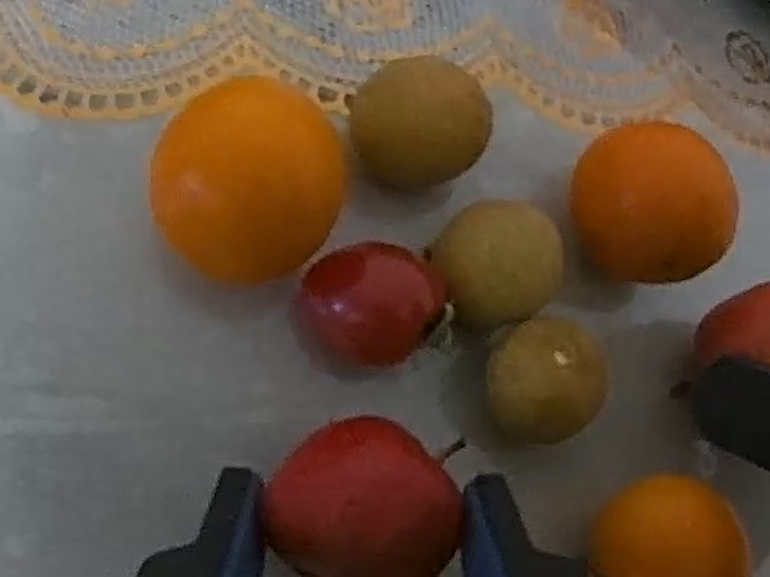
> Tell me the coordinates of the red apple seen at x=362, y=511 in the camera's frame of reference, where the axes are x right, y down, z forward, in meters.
(0.001, 0.031, 0.105)
